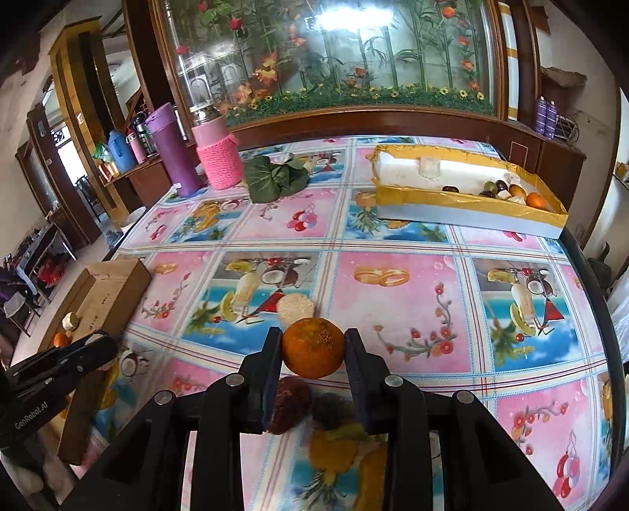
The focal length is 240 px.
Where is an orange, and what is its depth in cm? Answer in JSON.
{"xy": [313, 347], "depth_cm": 10.3}
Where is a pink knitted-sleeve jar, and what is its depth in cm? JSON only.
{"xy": [218, 153], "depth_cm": 39.3}
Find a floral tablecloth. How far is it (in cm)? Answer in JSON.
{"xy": [393, 244], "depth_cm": 25.4}
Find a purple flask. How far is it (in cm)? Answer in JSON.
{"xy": [172, 149], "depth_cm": 40.4}
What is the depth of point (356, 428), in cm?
13.9
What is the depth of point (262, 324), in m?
0.21
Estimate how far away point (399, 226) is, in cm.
27.4
